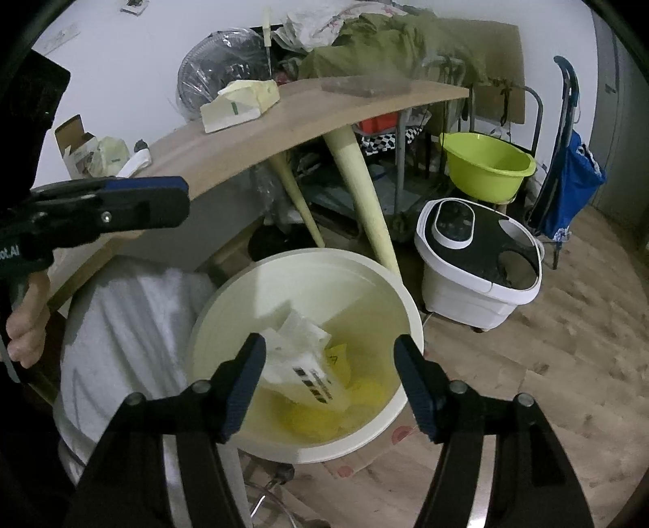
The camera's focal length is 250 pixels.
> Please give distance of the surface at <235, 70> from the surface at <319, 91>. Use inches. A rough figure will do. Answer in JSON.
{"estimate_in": 20}
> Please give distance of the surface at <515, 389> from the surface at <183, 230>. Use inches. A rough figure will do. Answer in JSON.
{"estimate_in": 58}
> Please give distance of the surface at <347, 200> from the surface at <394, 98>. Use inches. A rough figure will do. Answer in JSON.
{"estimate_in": 36}
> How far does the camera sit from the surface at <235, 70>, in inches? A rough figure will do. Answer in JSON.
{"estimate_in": 23}
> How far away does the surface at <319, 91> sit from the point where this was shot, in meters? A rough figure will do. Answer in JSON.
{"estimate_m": 0.35}
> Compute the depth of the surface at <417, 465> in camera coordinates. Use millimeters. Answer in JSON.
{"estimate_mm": 511}
